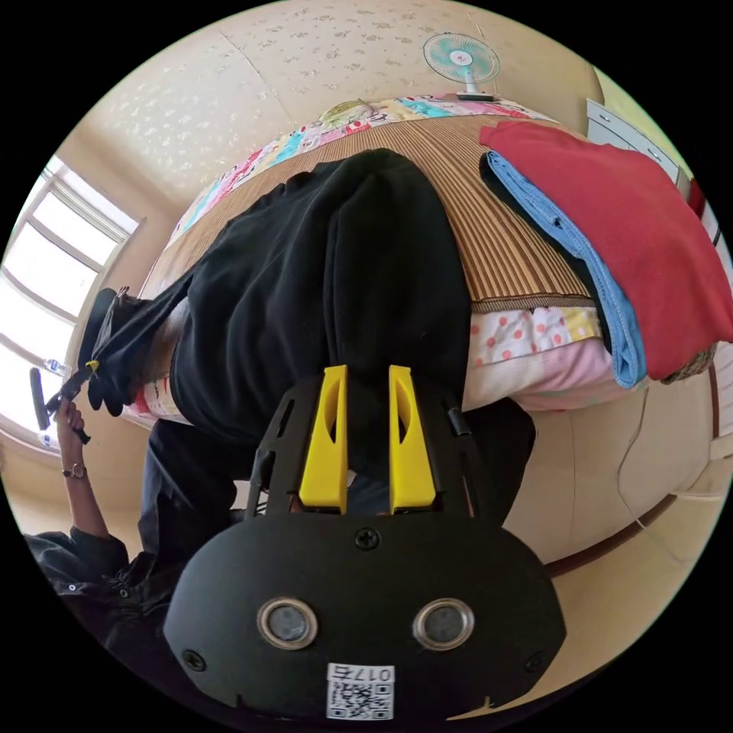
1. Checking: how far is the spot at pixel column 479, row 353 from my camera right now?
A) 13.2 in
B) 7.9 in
B)
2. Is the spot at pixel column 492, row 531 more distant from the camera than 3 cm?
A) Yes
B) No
A)
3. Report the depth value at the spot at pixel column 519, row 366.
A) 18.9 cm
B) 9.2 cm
A)
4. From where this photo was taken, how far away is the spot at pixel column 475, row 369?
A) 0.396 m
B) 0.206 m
B)
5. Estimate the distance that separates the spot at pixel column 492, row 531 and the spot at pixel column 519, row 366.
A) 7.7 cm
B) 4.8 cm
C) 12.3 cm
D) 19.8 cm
D)
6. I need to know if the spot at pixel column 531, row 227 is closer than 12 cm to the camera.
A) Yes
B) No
B)
